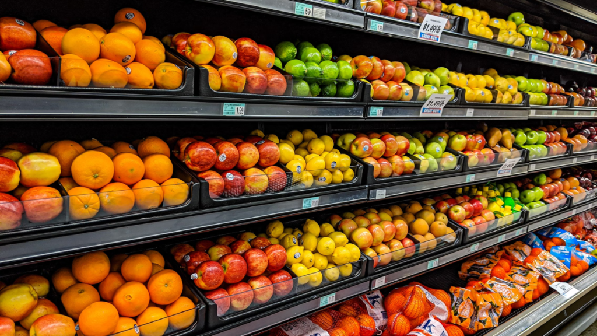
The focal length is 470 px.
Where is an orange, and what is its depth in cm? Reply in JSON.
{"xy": [92, 170], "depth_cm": 86.9}
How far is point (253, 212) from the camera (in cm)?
105.7
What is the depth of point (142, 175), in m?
0.949
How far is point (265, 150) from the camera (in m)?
1.136
